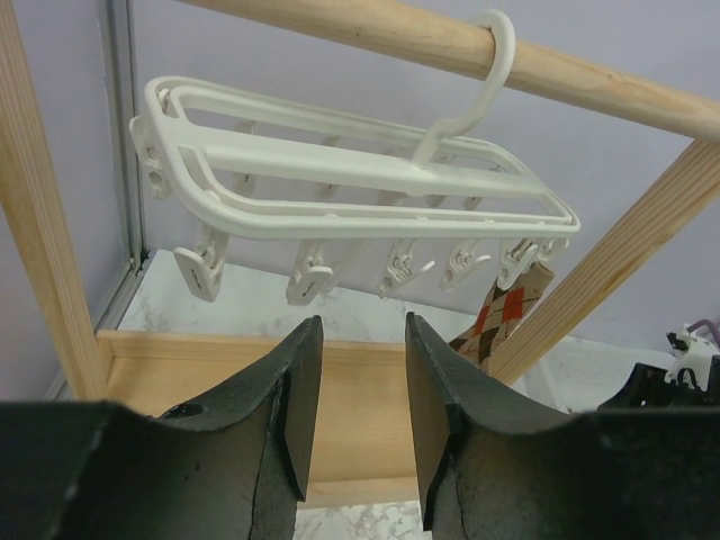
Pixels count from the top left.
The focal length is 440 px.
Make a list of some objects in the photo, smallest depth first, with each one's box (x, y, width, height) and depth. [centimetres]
white plastic clothes hanger: [130, 11, 449, 291]; 22.8 cm
white plastic clothes hanger: [378, 10, 137, 287]; 30.8 cm
plaid cloth: [449, 262, 106, 110]; 48.4 cm
wooden rack: [0, 0, 720, 505]; 65.4 cm

